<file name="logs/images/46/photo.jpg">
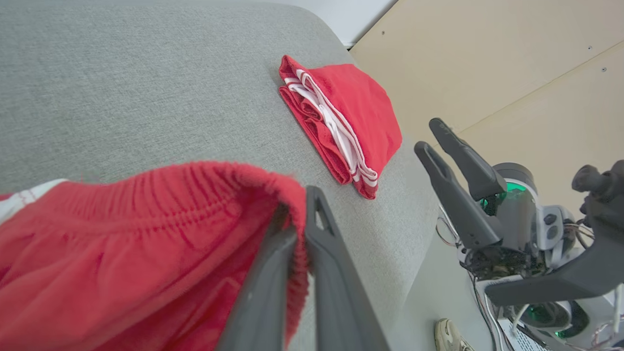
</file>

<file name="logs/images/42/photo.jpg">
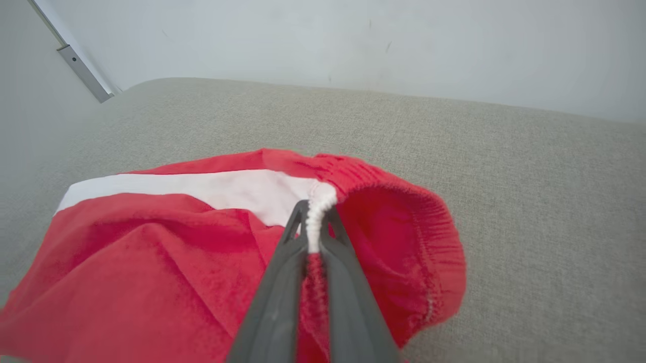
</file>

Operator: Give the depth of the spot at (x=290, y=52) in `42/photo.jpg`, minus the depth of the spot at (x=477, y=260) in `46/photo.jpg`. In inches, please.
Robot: 12.2
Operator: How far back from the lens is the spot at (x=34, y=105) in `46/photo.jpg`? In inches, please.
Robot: 6.4
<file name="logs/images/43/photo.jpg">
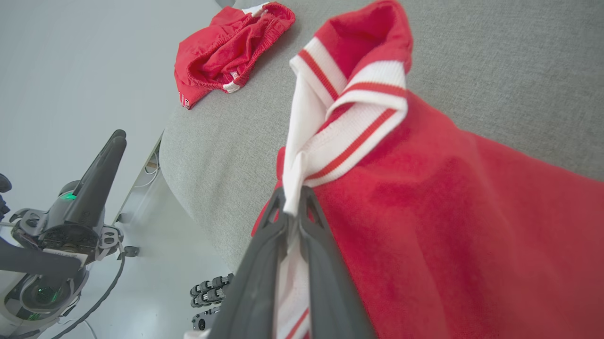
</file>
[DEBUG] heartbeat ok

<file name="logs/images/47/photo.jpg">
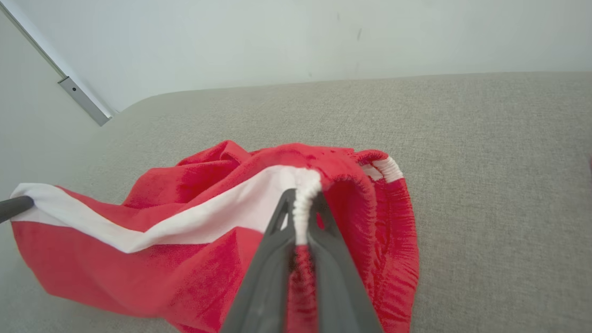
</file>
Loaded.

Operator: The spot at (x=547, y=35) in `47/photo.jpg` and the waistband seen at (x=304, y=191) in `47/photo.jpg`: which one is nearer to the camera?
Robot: waistband seen at (x=304, y=191) in `47/photo.jpg`
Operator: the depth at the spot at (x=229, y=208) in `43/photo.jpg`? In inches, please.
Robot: 10.9
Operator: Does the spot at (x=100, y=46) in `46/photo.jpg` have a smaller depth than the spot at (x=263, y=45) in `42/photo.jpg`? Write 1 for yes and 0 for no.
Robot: 1
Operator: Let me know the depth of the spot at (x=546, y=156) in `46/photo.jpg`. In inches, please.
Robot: 36.3
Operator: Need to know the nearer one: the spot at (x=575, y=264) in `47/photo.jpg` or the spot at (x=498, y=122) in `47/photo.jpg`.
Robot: spot at (x=575, y=264) in `47/photo.jpg`
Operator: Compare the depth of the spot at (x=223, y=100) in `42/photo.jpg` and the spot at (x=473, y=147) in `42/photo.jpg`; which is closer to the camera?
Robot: spot at (x=473, y=147) in `42/photo.jpg`
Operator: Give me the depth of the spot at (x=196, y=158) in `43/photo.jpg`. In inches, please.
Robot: 13.8
